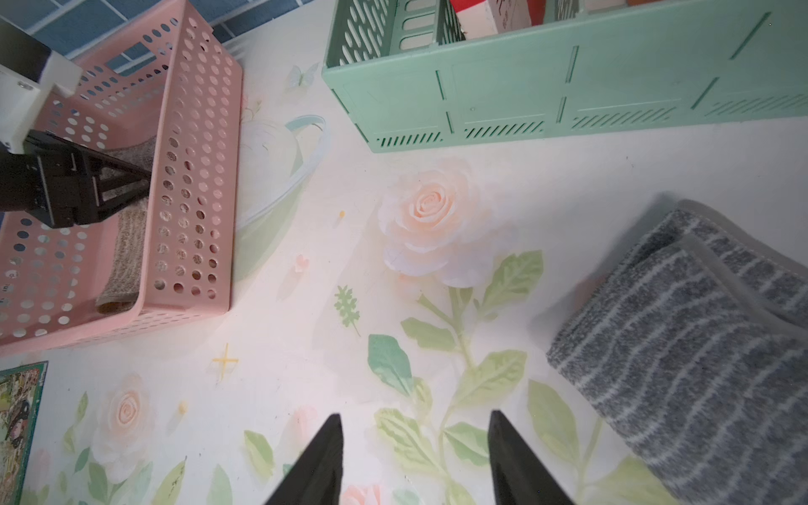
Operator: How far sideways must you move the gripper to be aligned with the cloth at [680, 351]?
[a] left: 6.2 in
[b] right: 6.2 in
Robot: [b] right: 6.2 in
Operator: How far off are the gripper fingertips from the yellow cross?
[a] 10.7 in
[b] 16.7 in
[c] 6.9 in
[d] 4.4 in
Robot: [a] 10.7 in
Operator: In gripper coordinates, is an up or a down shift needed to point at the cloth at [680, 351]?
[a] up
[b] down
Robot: [b] down
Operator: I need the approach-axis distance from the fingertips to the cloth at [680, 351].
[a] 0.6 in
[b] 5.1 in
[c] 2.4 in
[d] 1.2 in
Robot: [c] 2.4 in
